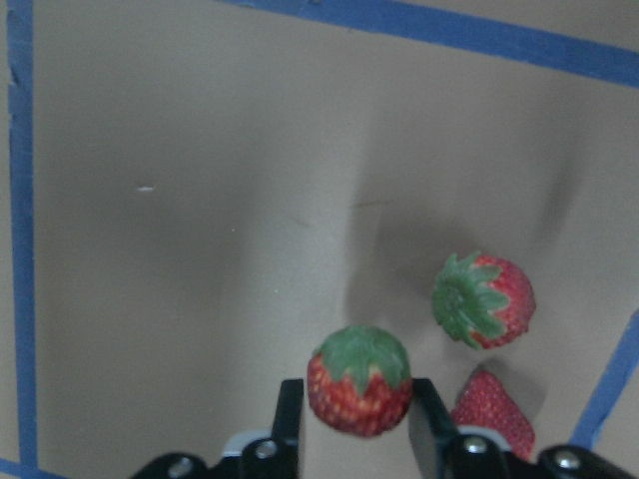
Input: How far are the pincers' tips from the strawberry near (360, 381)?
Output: Around 2.2 cm
